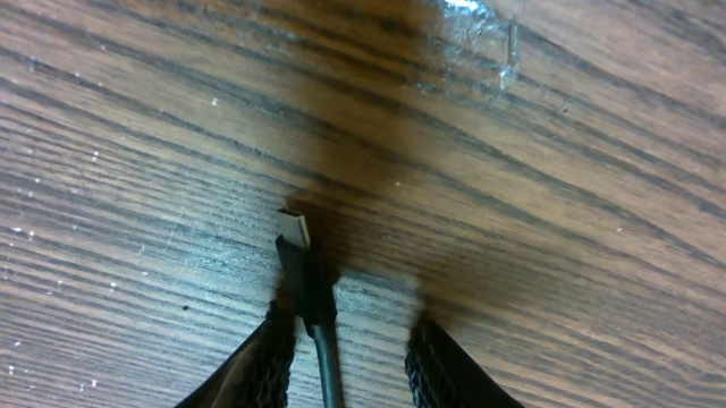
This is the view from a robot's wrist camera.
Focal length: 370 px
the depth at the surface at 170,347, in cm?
10.0cm
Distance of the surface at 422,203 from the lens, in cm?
8.2cm
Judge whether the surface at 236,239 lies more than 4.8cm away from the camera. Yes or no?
yes
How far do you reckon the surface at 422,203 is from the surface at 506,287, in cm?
3.2cm
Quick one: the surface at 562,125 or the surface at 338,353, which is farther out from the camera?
the surface at 338,353
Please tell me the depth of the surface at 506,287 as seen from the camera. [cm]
9.2cm
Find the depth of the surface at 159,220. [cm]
8.4cm
